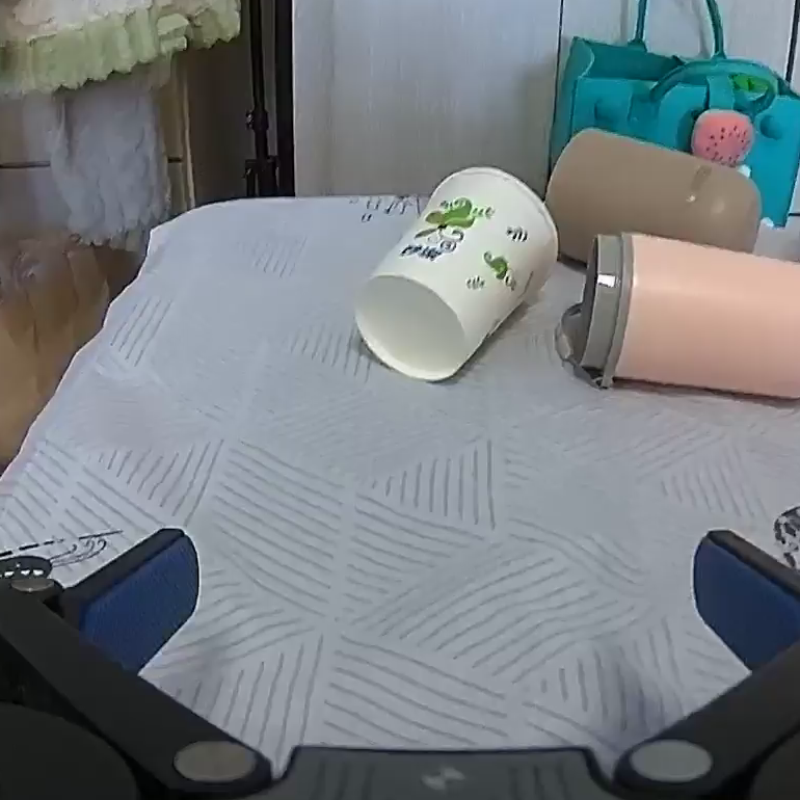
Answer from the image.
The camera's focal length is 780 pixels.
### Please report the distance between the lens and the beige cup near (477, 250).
Looks like 31.9 cm.

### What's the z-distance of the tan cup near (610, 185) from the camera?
Depth: 39.5 cm.

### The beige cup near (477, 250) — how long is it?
Roughly 10.1 cm at its longest.

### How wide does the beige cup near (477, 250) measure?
5.5 cm wide.

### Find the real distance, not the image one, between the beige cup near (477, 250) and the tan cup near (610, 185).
About 11.5 cm.

